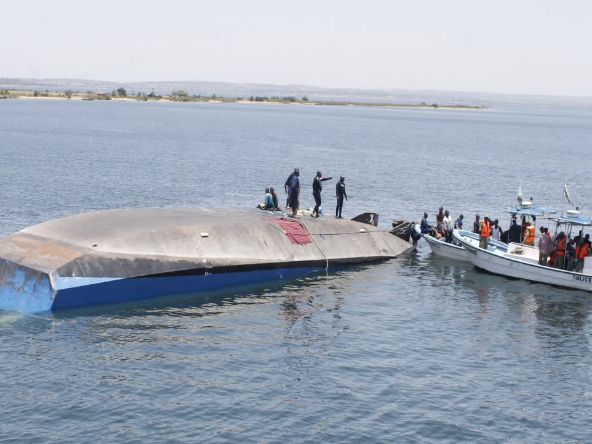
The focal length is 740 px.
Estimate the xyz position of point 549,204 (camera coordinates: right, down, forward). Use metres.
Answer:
(24.39, -1.71, 70.90)

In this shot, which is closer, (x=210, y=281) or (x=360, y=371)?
(x=360, y=371)

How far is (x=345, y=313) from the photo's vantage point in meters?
34.3

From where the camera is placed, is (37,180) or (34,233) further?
(37,180)

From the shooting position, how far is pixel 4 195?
61.1m

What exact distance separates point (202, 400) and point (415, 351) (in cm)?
955

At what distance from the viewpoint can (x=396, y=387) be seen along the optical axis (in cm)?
2618

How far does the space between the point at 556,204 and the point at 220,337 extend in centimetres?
4978

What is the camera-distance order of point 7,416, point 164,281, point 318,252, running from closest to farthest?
point 7,416
point 164,281
point 318,252

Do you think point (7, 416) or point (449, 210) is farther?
point (449, 210)

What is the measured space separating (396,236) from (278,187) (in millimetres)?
26837

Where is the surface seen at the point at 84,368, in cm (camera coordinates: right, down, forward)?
(-752, 522, 2615)

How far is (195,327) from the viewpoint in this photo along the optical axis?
1217 inches

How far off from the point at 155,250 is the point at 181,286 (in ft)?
7.02

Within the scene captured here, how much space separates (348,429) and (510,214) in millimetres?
43399

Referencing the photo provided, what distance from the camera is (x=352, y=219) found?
1889 inches

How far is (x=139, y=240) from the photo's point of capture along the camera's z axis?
34.8 m

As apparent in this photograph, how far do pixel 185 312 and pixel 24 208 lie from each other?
27.5m

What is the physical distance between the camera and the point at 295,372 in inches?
1073

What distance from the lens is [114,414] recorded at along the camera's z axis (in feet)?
75.9

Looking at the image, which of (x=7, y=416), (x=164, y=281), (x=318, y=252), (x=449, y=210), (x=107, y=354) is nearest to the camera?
(x=7, y=416)

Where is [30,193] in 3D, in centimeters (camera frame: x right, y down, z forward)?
(-2265, -241, 6273)

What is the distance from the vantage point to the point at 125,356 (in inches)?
1082
